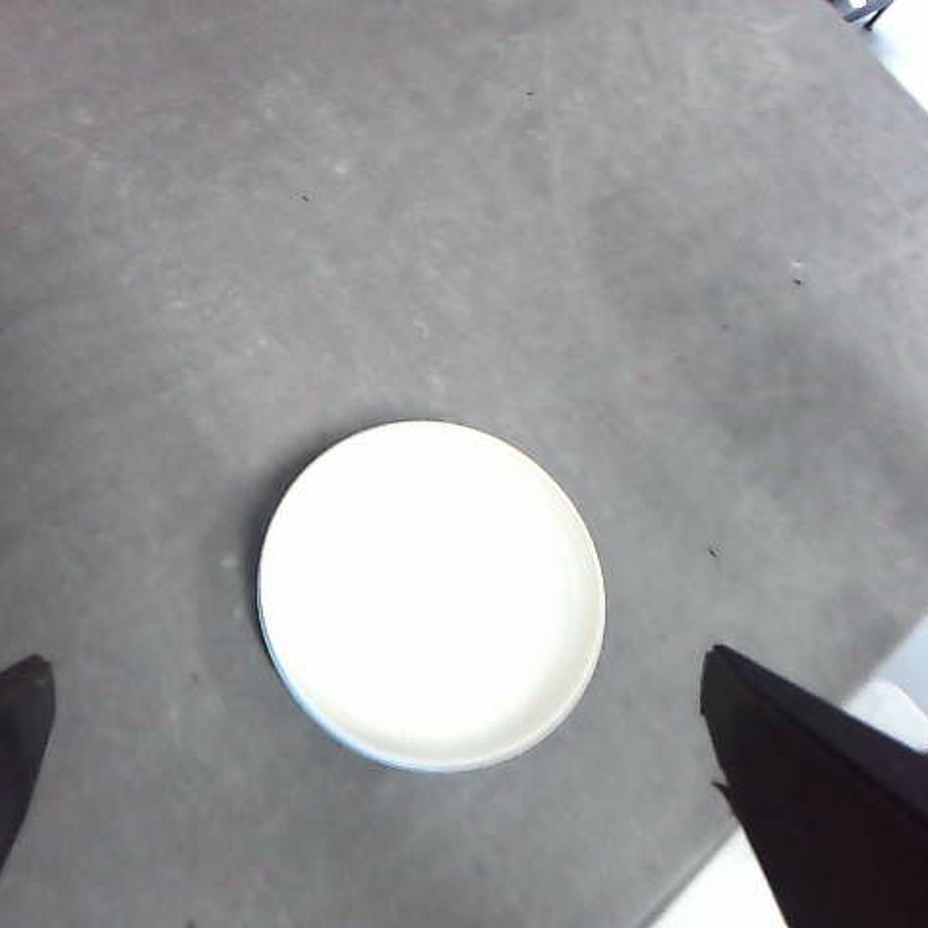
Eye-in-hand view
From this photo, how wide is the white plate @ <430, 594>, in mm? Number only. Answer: 207
